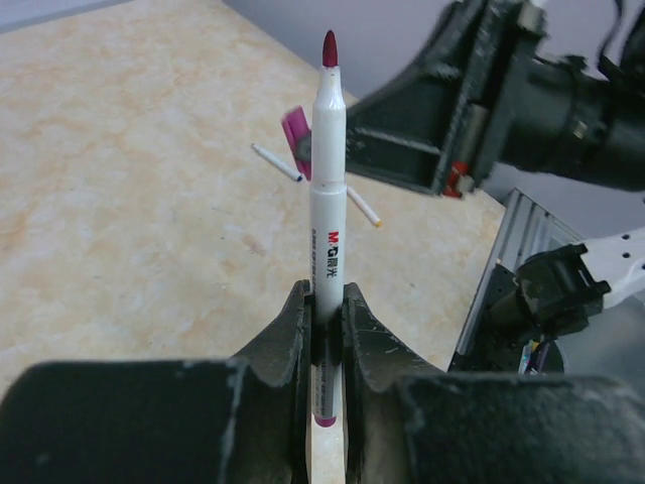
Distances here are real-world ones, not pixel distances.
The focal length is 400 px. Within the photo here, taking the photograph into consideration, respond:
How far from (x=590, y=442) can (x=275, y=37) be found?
0.849 m

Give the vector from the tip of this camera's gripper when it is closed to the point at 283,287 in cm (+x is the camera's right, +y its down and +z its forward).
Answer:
(-5.1, 3.2, 29.8)

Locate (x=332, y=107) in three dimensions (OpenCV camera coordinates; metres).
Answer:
(0.001, -0.030, 0.088)

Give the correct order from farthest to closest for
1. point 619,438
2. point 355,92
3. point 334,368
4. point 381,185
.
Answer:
point 355,92
point 381,185
point 334,368
point 619,438

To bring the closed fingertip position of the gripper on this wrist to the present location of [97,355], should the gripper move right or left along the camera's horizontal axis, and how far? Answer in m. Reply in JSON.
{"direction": "left", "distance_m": 0.204}

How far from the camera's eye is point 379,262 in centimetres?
52.0

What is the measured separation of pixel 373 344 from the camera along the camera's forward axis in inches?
3.47

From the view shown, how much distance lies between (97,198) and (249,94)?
290 mm

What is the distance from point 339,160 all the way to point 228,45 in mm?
665

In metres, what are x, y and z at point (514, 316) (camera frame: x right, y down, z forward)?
(0.231, 0.091, 0.485)

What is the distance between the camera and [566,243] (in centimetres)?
69.7

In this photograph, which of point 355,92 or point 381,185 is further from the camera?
point 355,92

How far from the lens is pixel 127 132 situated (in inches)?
19.09

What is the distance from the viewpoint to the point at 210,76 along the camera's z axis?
0.599 meters

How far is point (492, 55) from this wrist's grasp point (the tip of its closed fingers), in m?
0.134

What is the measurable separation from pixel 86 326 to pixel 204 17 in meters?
0.570

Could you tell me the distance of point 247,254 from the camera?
0.454 m

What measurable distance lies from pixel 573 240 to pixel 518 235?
13.5 cm

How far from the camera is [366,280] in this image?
49.5 centimetres

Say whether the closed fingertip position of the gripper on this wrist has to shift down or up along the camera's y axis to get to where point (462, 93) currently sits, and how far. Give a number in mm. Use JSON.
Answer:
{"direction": "up", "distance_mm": 90}

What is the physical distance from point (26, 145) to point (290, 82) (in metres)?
0.396

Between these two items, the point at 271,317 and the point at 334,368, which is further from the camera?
the point at 271,317

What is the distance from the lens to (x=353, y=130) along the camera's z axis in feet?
0.655

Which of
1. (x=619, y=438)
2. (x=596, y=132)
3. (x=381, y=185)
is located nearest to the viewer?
(x=619, y=438)

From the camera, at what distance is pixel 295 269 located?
46.7 cm

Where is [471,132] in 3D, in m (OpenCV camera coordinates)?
(0.071, -0.055, 0.194)

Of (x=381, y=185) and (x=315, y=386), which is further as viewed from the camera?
(x=381, y=185)
